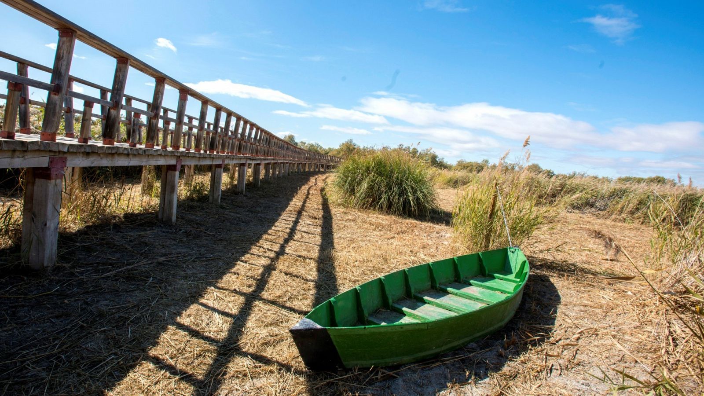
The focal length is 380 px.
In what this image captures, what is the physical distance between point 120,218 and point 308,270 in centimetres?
310

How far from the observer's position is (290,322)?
3.55m

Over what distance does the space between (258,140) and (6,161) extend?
10.5m

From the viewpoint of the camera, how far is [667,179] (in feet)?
61.4

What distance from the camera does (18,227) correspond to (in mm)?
4113

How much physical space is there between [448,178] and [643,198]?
9567 millimetres

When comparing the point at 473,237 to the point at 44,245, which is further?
the point at 473,237

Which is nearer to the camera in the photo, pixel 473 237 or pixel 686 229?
pixel 686 229

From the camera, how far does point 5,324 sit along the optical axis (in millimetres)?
2926

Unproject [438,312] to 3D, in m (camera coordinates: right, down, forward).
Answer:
(0.88, 1.16, 3.90)

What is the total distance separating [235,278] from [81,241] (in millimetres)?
1982

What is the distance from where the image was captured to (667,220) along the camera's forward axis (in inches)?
188

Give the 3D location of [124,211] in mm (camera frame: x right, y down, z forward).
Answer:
(-3663, 223, 6195)

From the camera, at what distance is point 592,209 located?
15109mm

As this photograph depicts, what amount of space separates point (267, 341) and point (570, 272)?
5.06 metres

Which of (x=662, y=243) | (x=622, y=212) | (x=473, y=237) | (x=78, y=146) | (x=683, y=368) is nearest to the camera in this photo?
(x=683, y=368)

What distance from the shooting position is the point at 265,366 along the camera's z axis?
9.37 feet

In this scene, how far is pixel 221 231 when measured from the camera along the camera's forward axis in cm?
646

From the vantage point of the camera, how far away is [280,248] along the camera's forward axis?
5.84m

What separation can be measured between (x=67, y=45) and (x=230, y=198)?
6.59m

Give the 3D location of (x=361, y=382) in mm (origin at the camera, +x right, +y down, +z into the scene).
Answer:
(69, 1335, 2787)

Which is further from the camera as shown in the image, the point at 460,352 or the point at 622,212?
the point at 622,212

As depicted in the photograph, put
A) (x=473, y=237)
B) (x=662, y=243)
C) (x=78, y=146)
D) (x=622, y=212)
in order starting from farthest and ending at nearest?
(x=622, y=212)
(x=473, y=237)
(x=662, y=243)
(x=78, y=146)
